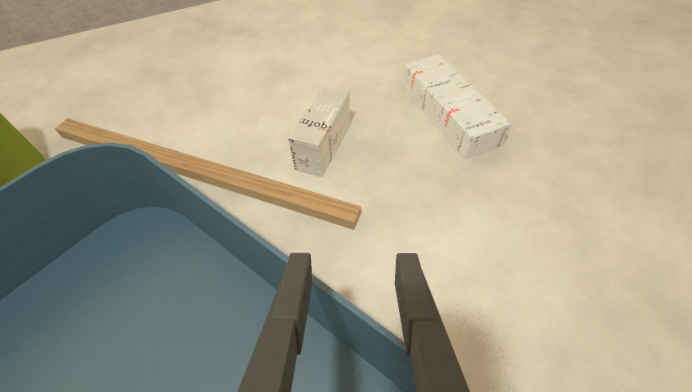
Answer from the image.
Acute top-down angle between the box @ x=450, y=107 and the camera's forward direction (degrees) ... 22°
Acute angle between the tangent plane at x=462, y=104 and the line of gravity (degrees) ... 90°
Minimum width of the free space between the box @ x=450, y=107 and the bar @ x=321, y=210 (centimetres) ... 10.2 centimetres
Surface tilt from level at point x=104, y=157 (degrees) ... 90°
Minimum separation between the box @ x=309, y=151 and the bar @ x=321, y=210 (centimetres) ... 2.2 centimetres
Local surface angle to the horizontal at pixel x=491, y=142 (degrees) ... 90°
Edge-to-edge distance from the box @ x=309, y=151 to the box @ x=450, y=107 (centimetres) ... 6.9 centimetres
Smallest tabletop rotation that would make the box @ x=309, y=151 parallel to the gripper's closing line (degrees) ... 70°
